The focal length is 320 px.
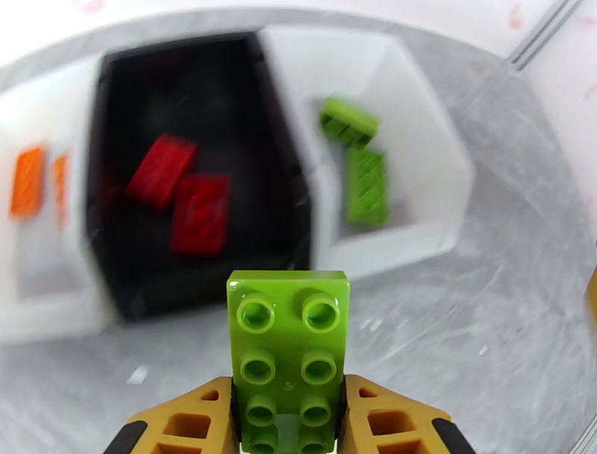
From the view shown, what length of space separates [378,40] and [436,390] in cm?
29.5

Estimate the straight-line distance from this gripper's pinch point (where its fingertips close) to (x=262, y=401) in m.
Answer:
0.018

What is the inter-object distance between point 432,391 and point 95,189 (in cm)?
27.5

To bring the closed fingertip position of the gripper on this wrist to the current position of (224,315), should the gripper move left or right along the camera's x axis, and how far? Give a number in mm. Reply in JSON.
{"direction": "left", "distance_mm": 46}

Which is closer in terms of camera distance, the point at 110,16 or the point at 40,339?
the point at 40,339

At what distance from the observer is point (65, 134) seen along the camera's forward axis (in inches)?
8.15

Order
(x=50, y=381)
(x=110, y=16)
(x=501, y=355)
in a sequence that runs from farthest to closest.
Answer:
(x=110, y=16) → (x=501, y=355) → (x=50, y=381)

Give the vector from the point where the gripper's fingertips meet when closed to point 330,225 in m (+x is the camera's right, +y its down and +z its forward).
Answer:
(0.020, -0.054, 0.078)

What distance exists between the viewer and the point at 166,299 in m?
0.164

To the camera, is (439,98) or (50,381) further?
(439,98)

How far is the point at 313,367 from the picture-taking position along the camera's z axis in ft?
0.255

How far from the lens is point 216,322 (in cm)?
20.3

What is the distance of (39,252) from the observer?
186 millimetres

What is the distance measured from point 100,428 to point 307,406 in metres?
0.192

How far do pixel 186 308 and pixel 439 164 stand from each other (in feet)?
0.648

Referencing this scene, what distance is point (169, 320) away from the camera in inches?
7.75

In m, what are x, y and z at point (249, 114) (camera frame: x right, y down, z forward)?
(-0.029, -0.090, 0.217)

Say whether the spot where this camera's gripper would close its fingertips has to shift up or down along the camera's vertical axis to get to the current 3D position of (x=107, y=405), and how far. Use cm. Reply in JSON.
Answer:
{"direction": "down", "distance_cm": 7.3}

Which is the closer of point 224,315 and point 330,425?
point 330,425

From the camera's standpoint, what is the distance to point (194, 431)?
6.8cm

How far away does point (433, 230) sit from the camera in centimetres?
20.4

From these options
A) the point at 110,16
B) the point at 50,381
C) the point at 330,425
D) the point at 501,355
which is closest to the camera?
the point at 330,425

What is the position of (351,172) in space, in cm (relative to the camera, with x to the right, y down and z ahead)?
(4.9, -5.0, 23.9)

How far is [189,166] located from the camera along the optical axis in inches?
8.50

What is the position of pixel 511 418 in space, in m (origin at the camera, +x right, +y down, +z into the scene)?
(0.234, 0.191, 0.213)

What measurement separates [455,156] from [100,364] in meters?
0.291

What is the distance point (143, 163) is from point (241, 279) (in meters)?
0.167
